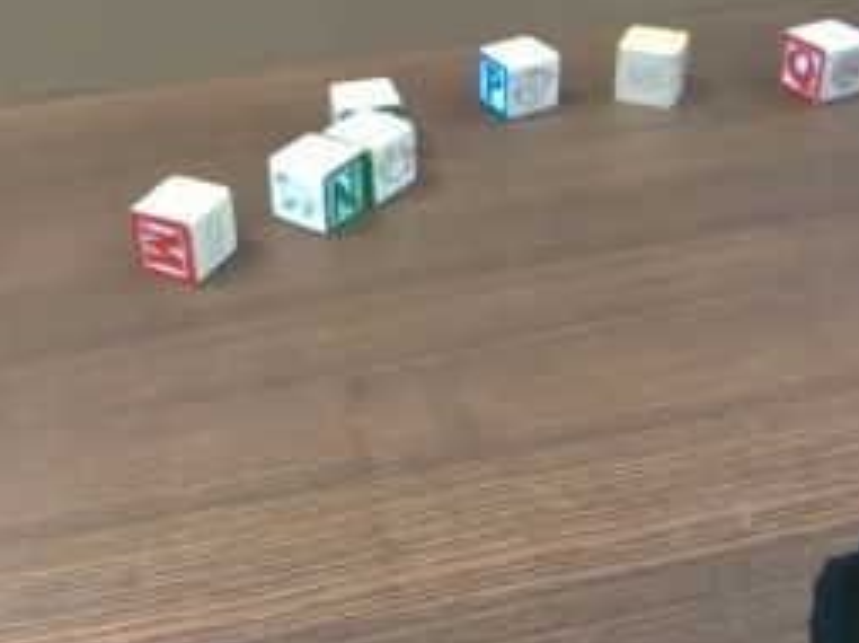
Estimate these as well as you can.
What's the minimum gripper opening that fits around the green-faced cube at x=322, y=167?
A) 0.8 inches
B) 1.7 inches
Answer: B)
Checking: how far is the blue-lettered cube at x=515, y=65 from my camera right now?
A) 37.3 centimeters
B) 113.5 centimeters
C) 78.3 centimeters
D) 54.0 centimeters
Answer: D)
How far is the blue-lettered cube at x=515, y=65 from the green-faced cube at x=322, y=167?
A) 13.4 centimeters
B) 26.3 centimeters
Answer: A)
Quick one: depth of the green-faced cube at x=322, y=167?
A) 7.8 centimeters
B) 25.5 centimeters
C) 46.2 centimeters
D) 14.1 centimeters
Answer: C)
